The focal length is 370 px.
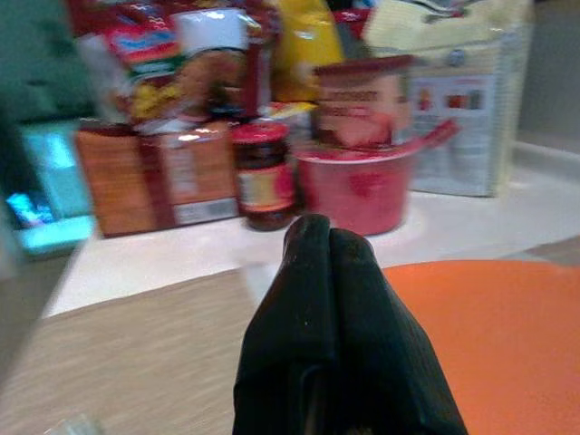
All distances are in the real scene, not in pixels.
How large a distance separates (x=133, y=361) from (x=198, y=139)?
23.7 cm

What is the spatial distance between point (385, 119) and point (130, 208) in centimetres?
29.1

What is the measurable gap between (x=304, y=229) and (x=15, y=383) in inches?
9.90

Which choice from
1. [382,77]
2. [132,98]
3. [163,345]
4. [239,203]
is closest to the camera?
[163,345]

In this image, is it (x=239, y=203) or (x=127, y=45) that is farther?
(x=239, y=203)

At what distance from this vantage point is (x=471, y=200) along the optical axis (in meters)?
0.43

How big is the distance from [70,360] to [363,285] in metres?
0.26

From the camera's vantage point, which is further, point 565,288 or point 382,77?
point 382,77

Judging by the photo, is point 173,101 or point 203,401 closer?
point 203,401

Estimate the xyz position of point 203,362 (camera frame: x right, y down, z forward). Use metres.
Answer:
(-0.060, 0.093, 0.236)

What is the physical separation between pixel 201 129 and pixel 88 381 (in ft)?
0.87

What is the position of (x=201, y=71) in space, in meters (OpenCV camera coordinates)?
(-0.097, -0.151, 0.373)

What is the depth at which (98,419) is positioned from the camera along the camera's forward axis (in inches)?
7.99

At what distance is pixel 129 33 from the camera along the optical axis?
356mm

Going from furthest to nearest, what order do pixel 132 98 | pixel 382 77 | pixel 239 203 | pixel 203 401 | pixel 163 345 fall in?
pixel 239 203 → pixel 132 98 → pixel 382 77 → pixel 163 345 → pixel 203 401

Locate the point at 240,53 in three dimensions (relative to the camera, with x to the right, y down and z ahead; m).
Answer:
(-0.058, -0.169, 0.375)

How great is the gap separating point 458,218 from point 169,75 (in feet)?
1.12

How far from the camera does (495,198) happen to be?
1.412 ft

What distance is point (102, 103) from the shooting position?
0.40 m

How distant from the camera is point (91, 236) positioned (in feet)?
1.42

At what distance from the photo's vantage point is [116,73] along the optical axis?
14.55 inches

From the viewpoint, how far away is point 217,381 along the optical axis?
8.69 inches

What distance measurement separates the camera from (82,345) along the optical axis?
259mm
